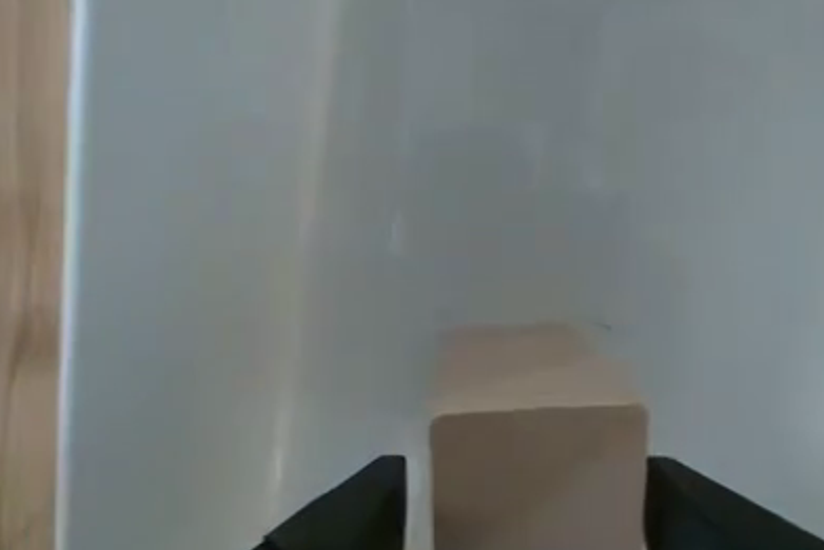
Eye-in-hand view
1. wrist camera: gripper needs up or down to point at the plain wood block at pixel x=540, y=422?
Up.
